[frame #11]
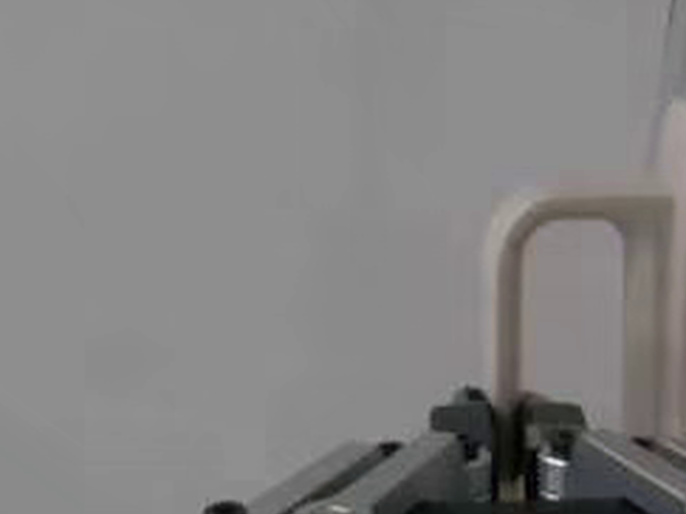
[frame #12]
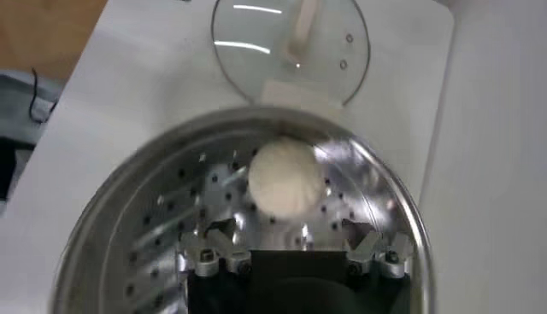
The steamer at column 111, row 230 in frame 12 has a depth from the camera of 23.8 centimeters.
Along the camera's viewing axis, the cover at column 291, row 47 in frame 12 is 42.7 centimeters out.
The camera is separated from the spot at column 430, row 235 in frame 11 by 52.3 centimeters.
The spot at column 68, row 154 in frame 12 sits 39.1 centimeters from the camera.
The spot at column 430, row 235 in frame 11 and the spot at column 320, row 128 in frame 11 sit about 8.6 centimeters from each other.
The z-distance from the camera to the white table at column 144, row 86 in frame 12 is 42.5 centimeters.
